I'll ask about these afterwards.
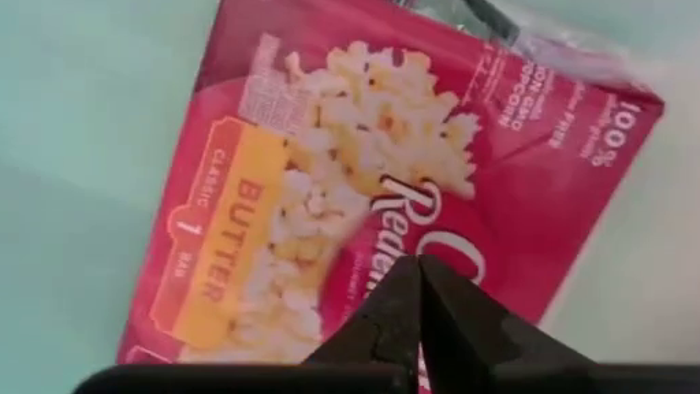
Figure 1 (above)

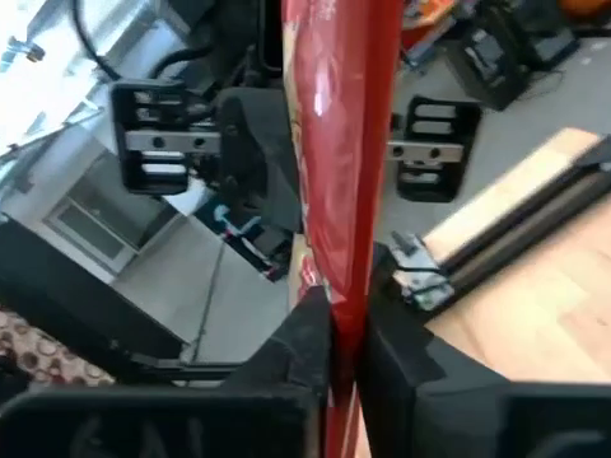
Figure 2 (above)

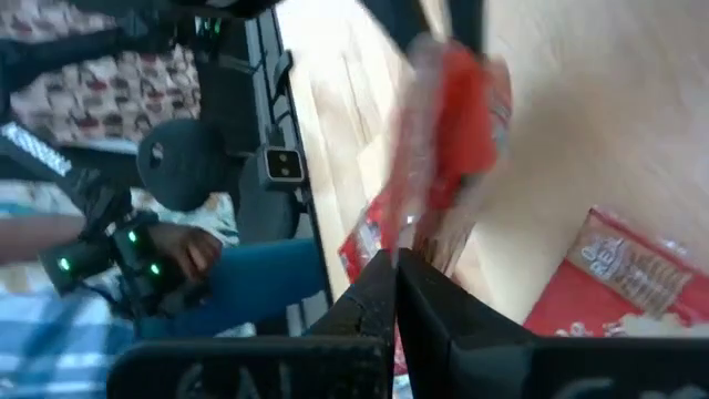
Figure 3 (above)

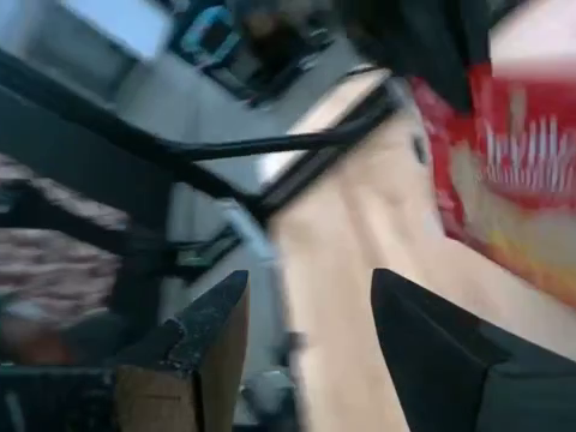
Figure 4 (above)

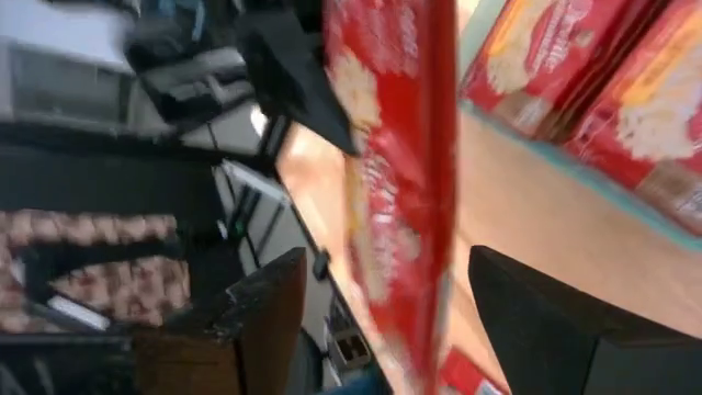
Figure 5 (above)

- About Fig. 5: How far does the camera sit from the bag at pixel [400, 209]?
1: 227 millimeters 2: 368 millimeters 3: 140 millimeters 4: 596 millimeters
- 3
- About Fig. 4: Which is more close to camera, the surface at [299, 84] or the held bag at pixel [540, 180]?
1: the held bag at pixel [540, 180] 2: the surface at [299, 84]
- 1
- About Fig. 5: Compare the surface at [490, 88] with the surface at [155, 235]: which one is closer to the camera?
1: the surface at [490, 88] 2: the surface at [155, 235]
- 1
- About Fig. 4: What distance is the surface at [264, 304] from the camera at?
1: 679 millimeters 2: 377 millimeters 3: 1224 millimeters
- 1
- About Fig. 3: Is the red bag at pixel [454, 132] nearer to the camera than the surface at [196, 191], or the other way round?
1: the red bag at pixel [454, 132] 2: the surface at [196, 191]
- 1
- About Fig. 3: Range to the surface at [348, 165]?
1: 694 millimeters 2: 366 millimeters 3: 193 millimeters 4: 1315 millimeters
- 2
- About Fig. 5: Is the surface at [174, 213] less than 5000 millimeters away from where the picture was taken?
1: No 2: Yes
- 2
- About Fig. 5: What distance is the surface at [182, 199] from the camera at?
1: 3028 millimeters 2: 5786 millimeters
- 1
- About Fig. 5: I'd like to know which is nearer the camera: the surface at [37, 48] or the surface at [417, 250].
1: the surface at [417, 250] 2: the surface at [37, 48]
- 1
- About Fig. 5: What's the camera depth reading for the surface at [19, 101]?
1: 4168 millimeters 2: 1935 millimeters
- 1
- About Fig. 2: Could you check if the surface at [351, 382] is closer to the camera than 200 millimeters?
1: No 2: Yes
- 2
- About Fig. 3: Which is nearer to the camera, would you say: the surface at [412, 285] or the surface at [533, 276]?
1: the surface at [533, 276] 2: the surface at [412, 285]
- 2
